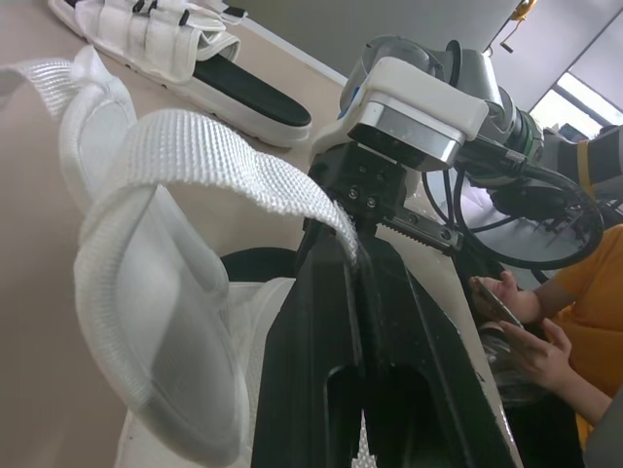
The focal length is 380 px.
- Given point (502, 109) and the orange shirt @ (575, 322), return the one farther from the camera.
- That's the orange shirt @ (575, 322).
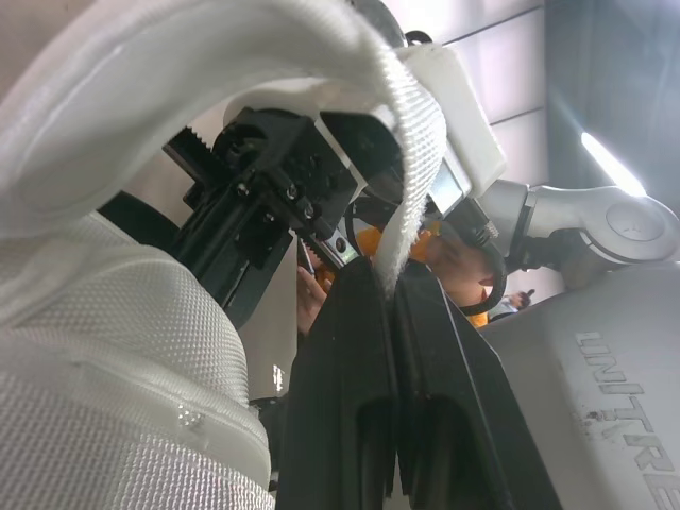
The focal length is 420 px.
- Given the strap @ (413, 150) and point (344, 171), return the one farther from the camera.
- That's point (344, 171).
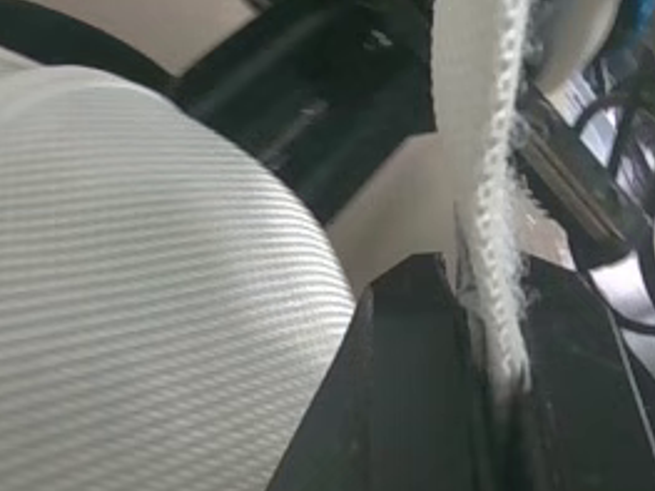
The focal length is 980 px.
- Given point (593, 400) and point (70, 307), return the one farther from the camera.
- That's point (70, 307).
